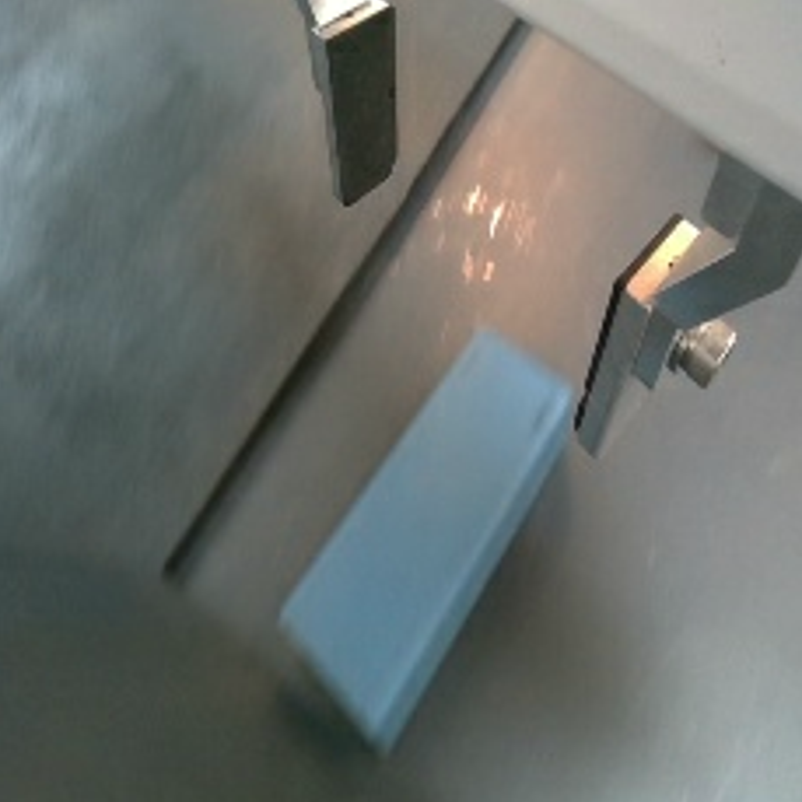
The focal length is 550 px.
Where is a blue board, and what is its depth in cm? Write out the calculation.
Position in the image: (390, 593)
Endpoints: (358, 497), (489, 572)
Size in the image = sqrt((489 - 358)^2 + (572 - 497)^2) = 151 px
Physical size: about 4.5 cm
Distance from the camera = focal length * physical size / size in the image = 550 * 4.5 / 151 = 16.4 cm
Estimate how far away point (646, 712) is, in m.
0.163
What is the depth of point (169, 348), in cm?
19.8
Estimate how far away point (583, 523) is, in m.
0.191
